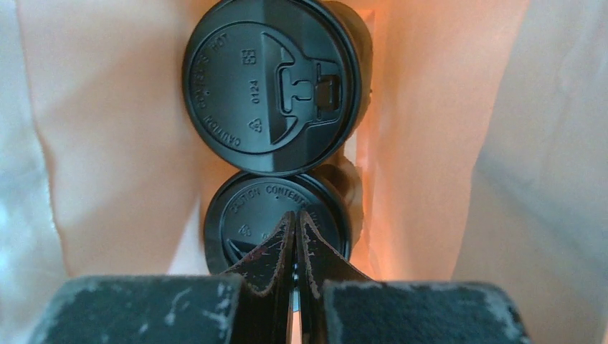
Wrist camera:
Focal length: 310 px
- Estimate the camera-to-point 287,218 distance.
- 0.130 meters
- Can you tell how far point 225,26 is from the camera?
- 0.170 meters
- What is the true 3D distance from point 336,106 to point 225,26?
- 0.075 meters
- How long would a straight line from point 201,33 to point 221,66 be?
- 0.021 meters
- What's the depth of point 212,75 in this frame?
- 0.177 meters
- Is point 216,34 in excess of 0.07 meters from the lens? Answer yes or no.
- yes
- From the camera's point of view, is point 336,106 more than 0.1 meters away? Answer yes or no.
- yes
